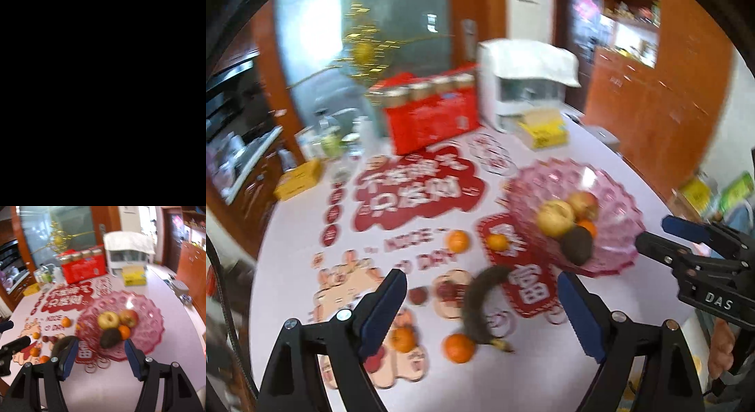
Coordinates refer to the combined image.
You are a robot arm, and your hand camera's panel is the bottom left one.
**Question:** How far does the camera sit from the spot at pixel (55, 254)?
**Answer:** 64.5 centimeters

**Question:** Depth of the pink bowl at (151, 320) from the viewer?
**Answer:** 30.0 centimeters

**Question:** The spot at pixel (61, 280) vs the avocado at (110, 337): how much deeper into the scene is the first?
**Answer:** 43.4 centimeters

